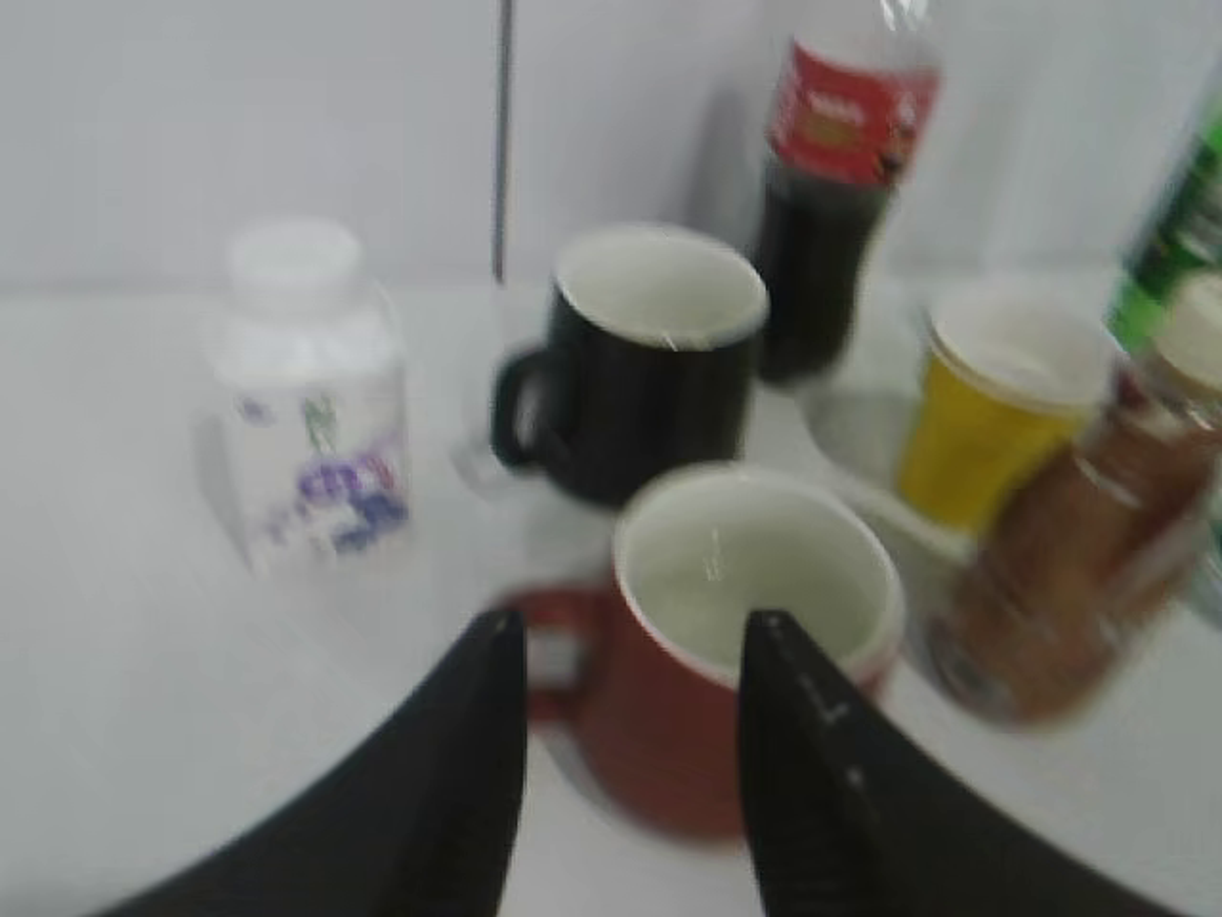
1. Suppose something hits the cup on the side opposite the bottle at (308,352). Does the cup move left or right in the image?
left
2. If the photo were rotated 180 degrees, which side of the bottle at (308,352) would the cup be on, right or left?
left
